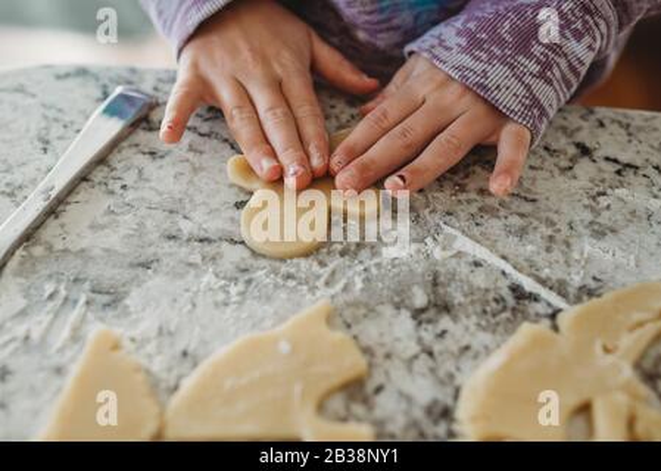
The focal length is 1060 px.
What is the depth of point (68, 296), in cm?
44.4
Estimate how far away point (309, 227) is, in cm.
46.6
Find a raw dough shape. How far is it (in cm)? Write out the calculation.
Pixel: (270, 386)
Endpoints: (165, 421), (361, 355)
Apparent size = √((361 − 165)² + (421 − 355)²) = 207 px
True size ≈ 8.0 cm
Distance from the camera = focal length × true size / apparent size = 1060 × 8.0 / 207 = 41.0 cm
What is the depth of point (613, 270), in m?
0.46
